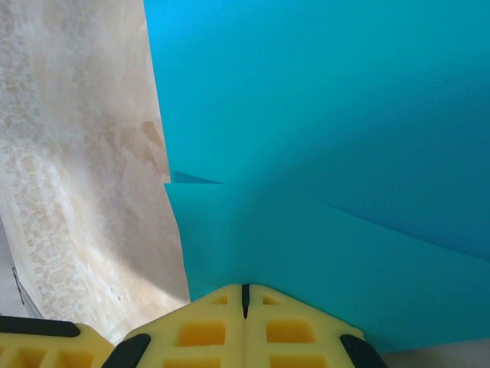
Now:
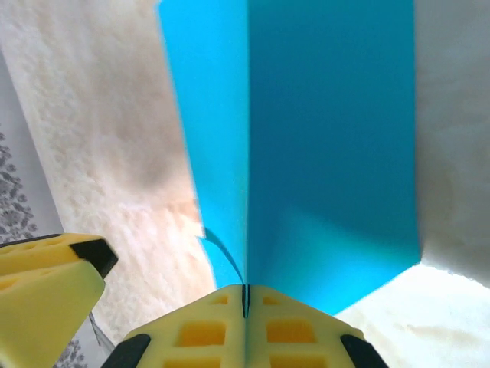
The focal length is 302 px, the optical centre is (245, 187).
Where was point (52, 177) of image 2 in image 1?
out of view
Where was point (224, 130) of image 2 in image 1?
out of view
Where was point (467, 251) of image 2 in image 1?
out of view
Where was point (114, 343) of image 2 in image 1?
[37, 305]
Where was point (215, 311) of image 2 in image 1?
on the gripper
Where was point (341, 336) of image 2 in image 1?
on the gripper
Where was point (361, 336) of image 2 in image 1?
on the gripper
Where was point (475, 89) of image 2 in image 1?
out of view
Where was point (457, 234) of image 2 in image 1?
out of view
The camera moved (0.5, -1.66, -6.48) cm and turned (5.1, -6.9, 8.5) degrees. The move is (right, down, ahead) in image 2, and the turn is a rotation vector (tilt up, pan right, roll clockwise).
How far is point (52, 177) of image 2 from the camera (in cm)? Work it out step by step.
Match in image 1: out of view, so can't triangulate
Estimated depth ≈ 49.4 cm
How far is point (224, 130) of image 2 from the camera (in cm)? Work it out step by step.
Match in image 1: out of view, so can't triangulate
Estimated depth ≈ 14.1 cm
